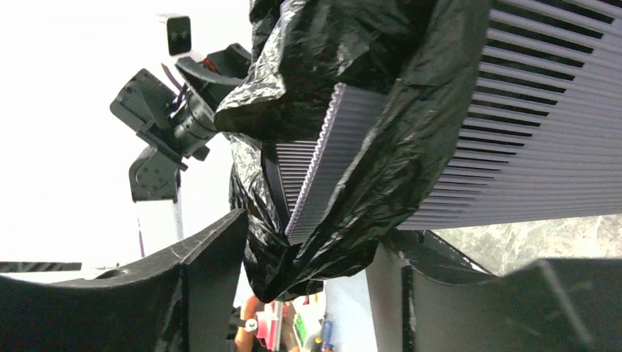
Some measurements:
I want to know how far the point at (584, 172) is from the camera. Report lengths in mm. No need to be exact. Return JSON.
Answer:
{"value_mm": 190}
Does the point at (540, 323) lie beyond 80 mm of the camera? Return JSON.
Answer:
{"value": false}
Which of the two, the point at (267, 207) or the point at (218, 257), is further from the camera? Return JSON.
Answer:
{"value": "point at (267, 207)"}
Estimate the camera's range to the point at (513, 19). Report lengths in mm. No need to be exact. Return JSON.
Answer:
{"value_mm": 109}
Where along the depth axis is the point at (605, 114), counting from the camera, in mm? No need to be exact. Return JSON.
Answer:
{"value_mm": 155}
